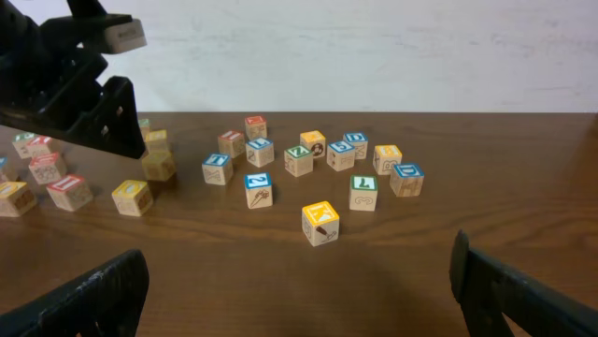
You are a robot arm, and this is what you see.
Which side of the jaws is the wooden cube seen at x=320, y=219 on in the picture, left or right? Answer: Right
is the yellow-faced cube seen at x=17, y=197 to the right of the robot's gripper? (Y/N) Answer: N
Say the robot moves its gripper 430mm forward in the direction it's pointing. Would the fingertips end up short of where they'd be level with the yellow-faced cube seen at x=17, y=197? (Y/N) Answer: N
